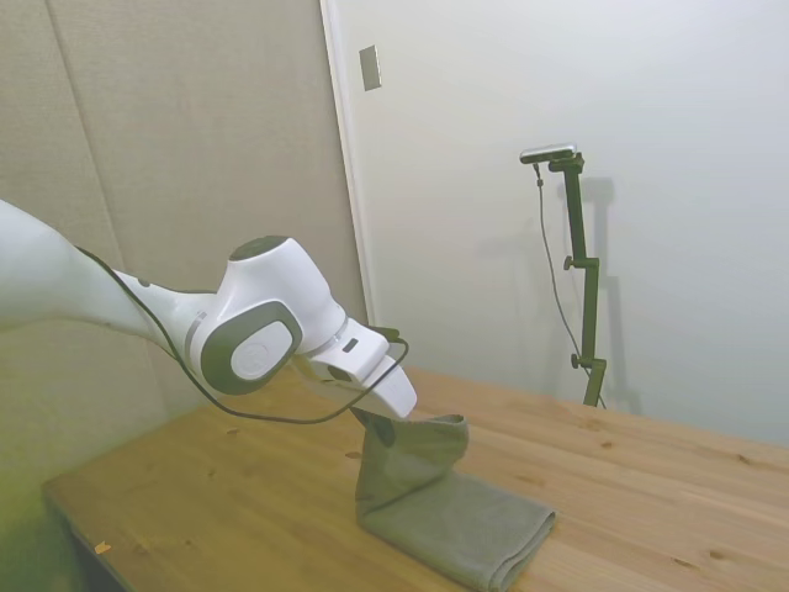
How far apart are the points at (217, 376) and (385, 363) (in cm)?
18.7
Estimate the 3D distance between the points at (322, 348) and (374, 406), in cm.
10.5
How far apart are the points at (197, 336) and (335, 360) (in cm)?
15.1
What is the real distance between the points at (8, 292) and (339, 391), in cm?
37.7
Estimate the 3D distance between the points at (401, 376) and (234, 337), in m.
0.200
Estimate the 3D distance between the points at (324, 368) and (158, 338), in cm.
19.3
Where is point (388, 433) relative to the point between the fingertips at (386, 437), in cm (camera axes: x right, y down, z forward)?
0.4, -0.9, -1.1
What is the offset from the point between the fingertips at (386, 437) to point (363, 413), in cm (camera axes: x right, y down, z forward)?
-3.2, -4.4, -3.9
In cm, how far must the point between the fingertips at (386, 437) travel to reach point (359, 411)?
7.0
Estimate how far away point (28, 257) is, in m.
0.368
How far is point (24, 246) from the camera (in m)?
0.366
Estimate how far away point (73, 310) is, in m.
0.471
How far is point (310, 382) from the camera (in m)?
0.687
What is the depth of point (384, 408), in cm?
58.9
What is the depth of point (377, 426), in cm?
66.7
